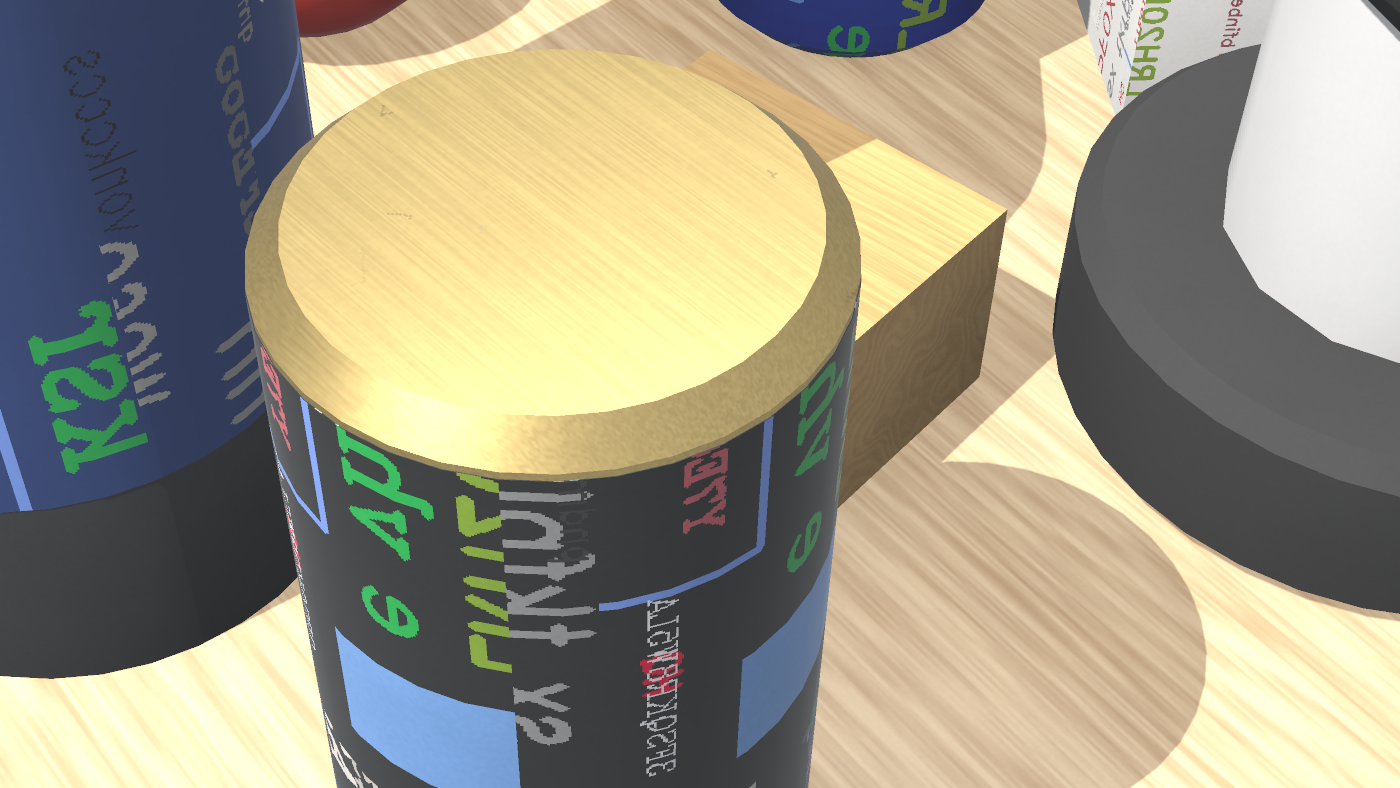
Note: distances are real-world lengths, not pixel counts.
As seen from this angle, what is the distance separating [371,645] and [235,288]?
7.9 cm

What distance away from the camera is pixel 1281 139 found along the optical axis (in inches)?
13.03

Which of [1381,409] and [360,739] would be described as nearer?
[360,739]

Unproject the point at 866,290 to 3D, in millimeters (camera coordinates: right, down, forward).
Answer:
(26, -16, 337)

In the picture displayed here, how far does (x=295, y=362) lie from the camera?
21.3cm

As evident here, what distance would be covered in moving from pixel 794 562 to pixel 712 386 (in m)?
0.035

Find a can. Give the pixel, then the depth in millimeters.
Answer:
(560,424), 205 millimeters

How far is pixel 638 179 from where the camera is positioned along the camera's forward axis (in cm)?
22.9

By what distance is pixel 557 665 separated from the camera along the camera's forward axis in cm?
22.7

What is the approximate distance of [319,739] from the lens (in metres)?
0.324

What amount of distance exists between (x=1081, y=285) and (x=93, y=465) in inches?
6.44

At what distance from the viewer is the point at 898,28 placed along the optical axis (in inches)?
17.02

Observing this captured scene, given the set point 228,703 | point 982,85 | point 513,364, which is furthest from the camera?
point 982,85

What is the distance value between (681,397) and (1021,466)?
0.169 metres

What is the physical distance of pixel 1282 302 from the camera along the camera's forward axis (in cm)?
34.4

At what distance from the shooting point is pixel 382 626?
0.232 meters

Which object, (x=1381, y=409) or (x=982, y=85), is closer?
(x=1381, y=409)

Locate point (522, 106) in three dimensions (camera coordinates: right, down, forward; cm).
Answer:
(-2.0, -3.2, 23.7)
